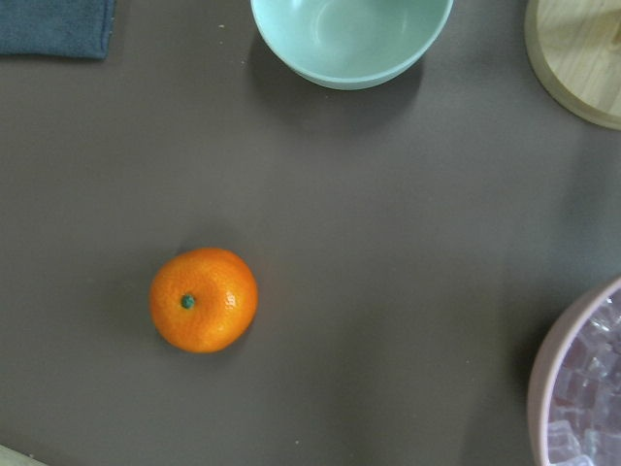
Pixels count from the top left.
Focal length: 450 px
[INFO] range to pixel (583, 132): 32.4 cm
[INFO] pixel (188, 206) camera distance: 35.2 cm
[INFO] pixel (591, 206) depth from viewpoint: 31.9 cm
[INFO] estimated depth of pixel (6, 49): 37.0 cm
